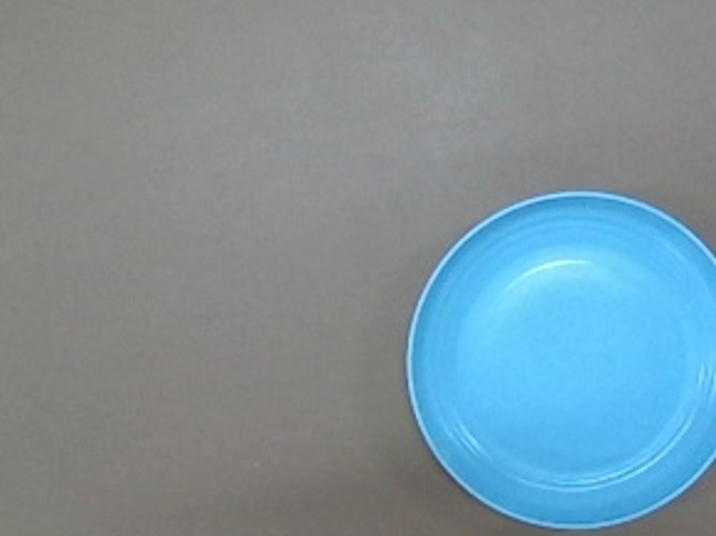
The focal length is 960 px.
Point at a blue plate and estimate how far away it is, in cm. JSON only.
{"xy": [579, 325], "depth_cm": 56.9}
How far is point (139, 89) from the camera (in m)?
0.561
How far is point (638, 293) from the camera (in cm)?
56.6
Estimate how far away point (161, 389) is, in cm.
58.0
